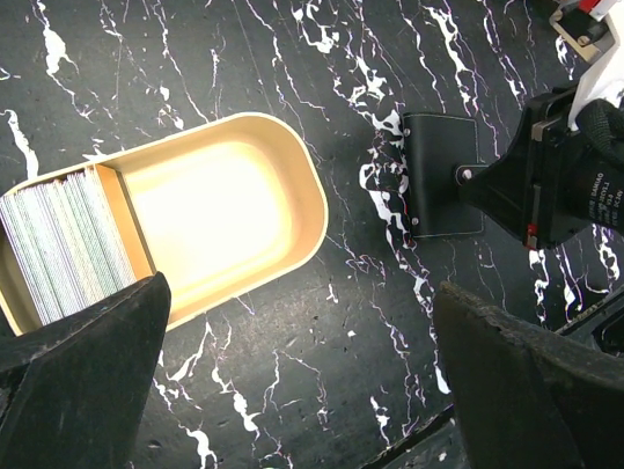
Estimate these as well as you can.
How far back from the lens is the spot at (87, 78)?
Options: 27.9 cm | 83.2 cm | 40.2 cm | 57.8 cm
27.9 cm

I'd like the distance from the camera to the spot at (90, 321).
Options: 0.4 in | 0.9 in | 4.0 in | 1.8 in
4.0 in

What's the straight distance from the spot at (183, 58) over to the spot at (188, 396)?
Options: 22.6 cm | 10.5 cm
22.6 cm

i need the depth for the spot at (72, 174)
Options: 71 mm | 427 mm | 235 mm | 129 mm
235 mm

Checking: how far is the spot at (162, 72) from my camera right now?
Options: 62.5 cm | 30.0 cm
30.0 cm

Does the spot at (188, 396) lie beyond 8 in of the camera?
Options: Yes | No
Yes

